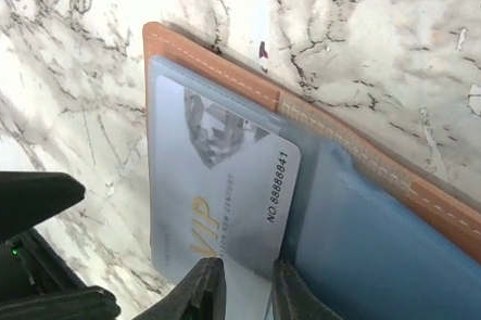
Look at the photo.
<question>how much further does the gripper need to advance to be level with the pale grey VIP credit card
I need it in meters. Answer in JSON.</question>
<answer>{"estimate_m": 0.02}</answer>
